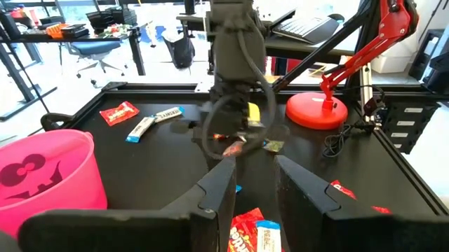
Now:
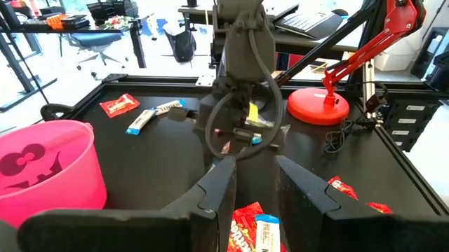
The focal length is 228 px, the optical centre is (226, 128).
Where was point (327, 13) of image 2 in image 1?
[324, 18]
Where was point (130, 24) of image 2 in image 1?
[129, 32]
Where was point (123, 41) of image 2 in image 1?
[122, 49]
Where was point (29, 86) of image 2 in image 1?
[29, 95]
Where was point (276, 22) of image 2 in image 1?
[273, 28]
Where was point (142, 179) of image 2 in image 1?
[143, 187]
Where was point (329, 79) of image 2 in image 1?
[327, 83]
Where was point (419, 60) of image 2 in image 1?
[416, 62]
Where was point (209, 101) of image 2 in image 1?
[208, 107]
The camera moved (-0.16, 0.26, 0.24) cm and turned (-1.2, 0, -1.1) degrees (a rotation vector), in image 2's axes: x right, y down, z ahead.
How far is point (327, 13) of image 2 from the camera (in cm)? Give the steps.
Match in image 1: (324, 18)
Lens distortion: small
With the camera's turn undone = (324, 18) rotated by (1.2, 0, 1.1) degrees = (327, 14)
Parallax in y = 14 - 13 = 1 px, too small to triangulate
Depth: about 111.0 cm
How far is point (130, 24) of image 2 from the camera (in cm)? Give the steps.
Match in image 1: (129, 32)
Lens distortion: small
With the camera's turn undone = (129, 32) rotated by (1.2, 0, 1.1) degrees = (130, 24)
Parallax in x = 130 - 130 = 0 px, too small to triangulate
Depth: about 178.6 cm
